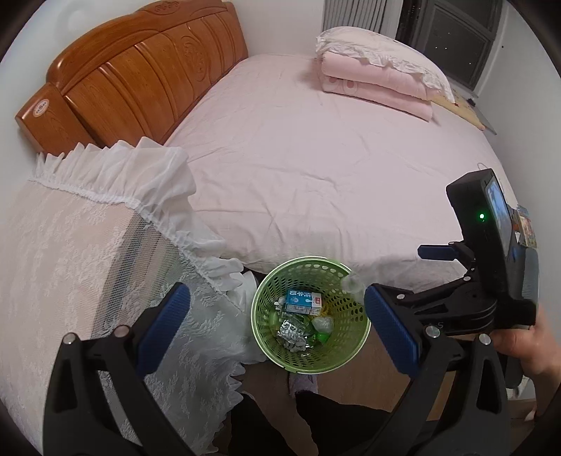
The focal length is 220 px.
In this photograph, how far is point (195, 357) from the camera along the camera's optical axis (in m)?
0.403

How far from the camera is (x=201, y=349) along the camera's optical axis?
0.408 metres

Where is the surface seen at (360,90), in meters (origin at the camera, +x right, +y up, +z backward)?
(0.416, 0.685, -0.849)

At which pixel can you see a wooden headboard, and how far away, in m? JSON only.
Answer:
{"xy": [140, 77], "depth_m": 0.489}

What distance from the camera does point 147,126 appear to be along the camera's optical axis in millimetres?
598

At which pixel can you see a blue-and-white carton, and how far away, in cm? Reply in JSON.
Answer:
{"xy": [302, 302], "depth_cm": 60.3}

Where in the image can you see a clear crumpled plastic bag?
(323,324)

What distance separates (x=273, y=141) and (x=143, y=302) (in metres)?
0.652

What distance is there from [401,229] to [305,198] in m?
0.296

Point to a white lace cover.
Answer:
[88,253]

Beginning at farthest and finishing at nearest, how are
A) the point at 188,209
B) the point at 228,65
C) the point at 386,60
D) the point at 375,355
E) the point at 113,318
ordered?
the point at 228,65
the point at 375,355
the point at 386,60
the point at 188,209
the point at 113,318

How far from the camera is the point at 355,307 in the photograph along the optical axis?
1.606 ft

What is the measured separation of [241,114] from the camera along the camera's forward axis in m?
0.795

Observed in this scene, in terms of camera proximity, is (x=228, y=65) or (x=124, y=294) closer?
(x=124, y=294)

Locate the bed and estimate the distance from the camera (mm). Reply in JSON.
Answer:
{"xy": [316, 168], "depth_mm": 653}

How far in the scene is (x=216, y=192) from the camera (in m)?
0.606

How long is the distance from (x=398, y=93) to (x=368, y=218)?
2.549ft

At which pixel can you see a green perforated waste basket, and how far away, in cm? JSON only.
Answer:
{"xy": [345, 354], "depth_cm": 39.9}

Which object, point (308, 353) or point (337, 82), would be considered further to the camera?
point (337, 82)

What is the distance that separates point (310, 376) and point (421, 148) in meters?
1.101

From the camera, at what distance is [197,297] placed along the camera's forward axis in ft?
1.124

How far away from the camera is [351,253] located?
1.722 ft

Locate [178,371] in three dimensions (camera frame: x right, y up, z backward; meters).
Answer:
(-0.196, -0.287, -0.332)
